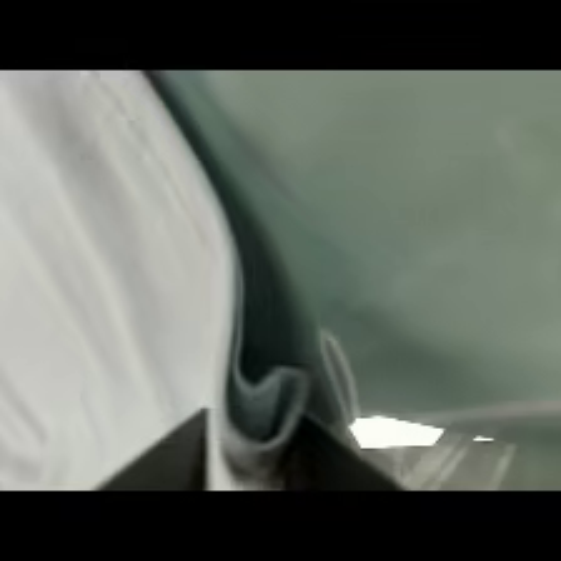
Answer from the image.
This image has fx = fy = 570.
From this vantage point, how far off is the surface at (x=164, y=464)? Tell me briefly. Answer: Roughly 0.144 metres from the viewpoint.
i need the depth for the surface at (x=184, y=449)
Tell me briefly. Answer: Somewhere near 0.157 metres.
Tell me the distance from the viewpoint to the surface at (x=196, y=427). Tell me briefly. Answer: Estimated at 0.174 metres.
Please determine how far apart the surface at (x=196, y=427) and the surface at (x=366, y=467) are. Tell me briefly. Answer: 0.055 metres
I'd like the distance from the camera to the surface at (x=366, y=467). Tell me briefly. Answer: I'd say 0.143 metres.
